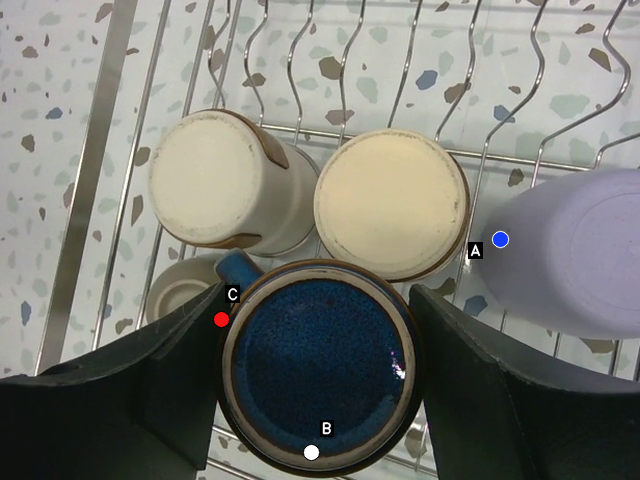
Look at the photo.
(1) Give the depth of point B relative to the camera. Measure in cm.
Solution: 10.6
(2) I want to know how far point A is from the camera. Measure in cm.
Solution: 18.2
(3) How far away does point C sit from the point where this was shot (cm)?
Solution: 13.0
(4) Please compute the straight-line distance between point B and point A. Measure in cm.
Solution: 12.6
